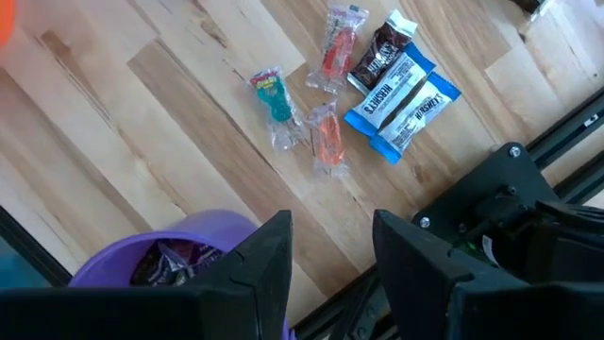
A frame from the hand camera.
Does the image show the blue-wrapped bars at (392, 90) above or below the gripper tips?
The blue-wrapped bars at (392, 90) appears above the gripper tips in the image.
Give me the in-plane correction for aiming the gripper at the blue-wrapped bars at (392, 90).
Move 6.6 cm right and 2.6 cm up to align with the blue-wrapped bars at (392, 90).
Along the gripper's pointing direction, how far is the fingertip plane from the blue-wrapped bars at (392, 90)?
18.9 cm forward.
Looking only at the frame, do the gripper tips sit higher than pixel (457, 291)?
Yes.
